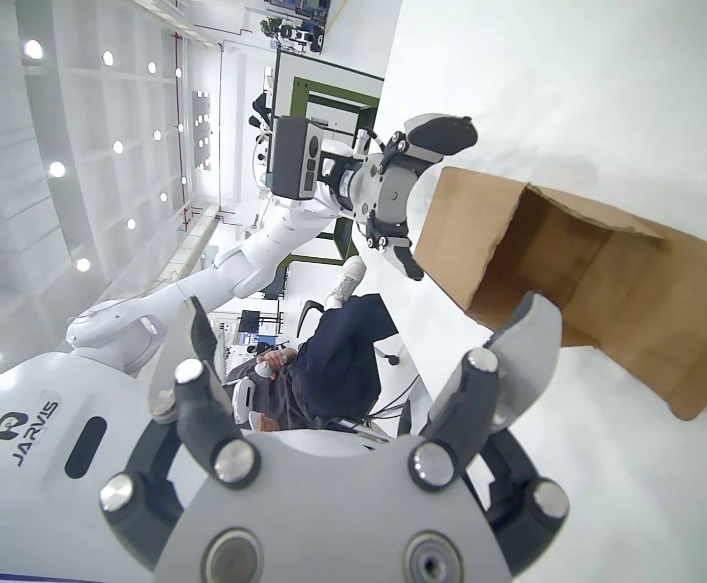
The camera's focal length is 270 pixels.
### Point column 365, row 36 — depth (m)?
2.552 meters.

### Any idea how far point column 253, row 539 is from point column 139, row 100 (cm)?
717.8 centimeters.

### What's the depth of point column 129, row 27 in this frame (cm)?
420.9 centimeters.

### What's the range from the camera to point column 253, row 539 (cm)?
4.4 centimeters.

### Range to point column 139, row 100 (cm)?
483.9 centimeters.

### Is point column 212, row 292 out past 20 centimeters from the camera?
Yes.

